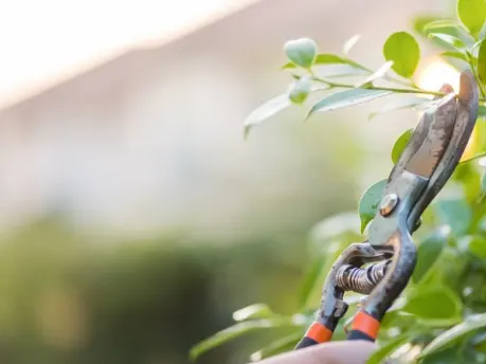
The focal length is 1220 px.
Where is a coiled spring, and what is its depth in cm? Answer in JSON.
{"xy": [361, 277], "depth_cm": 52.6}
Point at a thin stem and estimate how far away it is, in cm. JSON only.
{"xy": [419, 91], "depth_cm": 53.5}
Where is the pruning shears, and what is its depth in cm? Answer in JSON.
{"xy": [397, 220], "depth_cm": 51.9}
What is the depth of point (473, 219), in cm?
64.3
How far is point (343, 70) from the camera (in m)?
0.567
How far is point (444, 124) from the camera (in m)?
0.513
